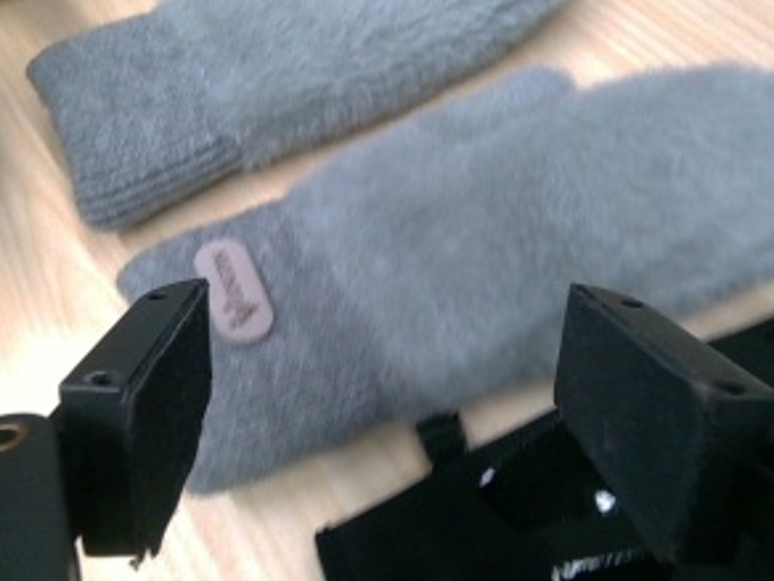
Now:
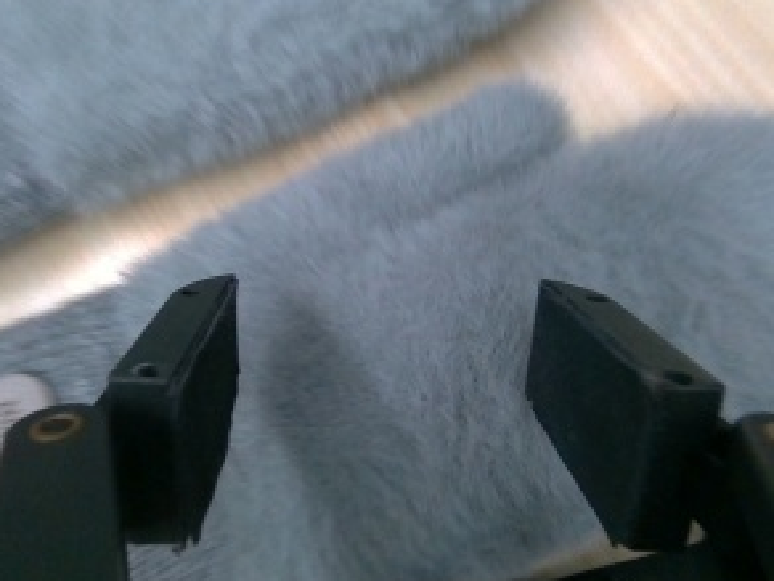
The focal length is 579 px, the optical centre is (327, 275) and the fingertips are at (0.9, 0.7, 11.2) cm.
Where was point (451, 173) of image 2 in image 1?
[502, 111]
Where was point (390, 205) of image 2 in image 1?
[465, 129]
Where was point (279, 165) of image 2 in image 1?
[376, 131]
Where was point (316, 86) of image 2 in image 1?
[406, 73]
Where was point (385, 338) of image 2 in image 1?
[461, 205]
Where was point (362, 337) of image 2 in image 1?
[444, 205]
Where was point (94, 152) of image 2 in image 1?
[261, 114]
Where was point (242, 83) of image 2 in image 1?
[359, 68]
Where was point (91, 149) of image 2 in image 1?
[260, 112]
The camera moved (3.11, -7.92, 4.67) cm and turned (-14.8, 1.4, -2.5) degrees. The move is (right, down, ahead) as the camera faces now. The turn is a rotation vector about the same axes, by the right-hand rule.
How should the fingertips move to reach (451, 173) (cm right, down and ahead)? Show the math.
Match in image 1: (502, 111)
Lens distortion: small
Corrected for the turn = (502, 111) rotated by (14.8, -1.4, 2.5) degrees = (517, -57)
Parallax in y = -57 - 173 = -230 px
Pixels from centre = -57 - 275 = -332 px
Depth = (focal length * move down - pixels from centre * move ahead) / parallax = (579 * (-7.92) - (-332) * 4.67) / (-230) = (-4585.68 - (-1550.44)) / (-230) = -3035.24 / (-230) = 13.2 cm
Right of the camera = (x - centre x) * depth / focal length = (451 - 327) * 13.2 / 579 = 2.8 cm
Down from the camera = (y - centre y) * depth / focal length = (173 - 275) * 13.2 / 579 = -2.3 cm
From the fingertips = (right, down, depth) - fingertips = (2.8, -2.3, 13.2) - (0.9, 0.7, 11.2) = (1.9, -3.0, 2.0) cm
Is that point where the fingertips would close? no
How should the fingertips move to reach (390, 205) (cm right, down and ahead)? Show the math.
Match in image 1: (465, 129)
Lens distortion: small
Corrected for the turn = (465, 129) rotated by (14.8, -1.4, 2.5) degrees = (474, -37)
Parallax in y = -37 - 205 = -242 px
Pixels from centre = -37 - 275 = -312 px
Depth = (focal length * move down - pixels from centre * move ahead) / parallax = (579 * (-7.92) - (-312) * 4.67) / (-242) = (-4585.68 - (-1457.04)) / (-242) = -3128.64 / (-242) = 12.9 cm
Right of the camera = (x - centre x) * depth / focal length = (390 - 327) * 12.9 / 579 = 1.4 cm
Down from the camera = (y - centre y) * depth / focal length = (205 - 275) * 12.9 / 579 = -1.6 cm
From the fingertips = (right, down, depth) - fingertips = (1.4, -1.6, 12.9) - (0.9, 0.7, 11.2) = (0.5, -2.3, 1.7) cm
Is that point where the fingertips would close? no
